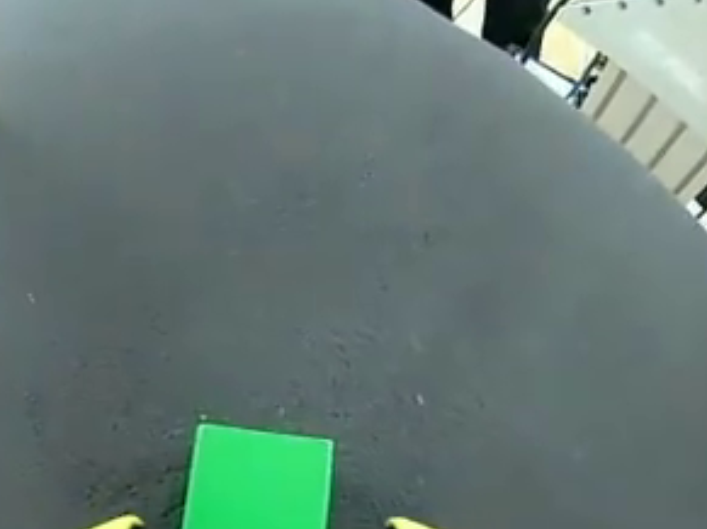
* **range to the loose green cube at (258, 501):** 96 mm
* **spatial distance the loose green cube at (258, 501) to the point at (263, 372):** 50 mm
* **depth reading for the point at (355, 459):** 134 mm
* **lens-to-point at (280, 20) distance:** 237 mm
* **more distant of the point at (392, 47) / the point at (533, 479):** the point at (392, 47)
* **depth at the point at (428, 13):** 266 mm
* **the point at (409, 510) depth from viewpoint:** 129 mm
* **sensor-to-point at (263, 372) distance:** 142 mm
